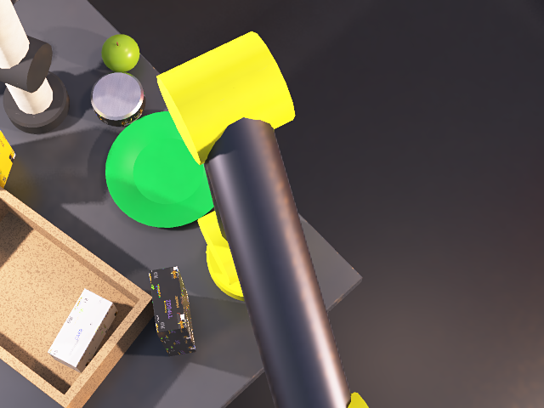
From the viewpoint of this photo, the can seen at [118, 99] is 1.8 m away.
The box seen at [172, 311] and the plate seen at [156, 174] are 0.3 m apart.
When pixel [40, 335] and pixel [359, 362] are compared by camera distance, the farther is pixel [359, 362].
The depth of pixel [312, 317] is 1.2 m.
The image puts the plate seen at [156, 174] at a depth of 1.8 m.
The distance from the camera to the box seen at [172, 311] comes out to 1.6 m.
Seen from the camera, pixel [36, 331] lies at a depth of 1.7 m.
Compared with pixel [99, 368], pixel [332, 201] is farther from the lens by 1.1 m.
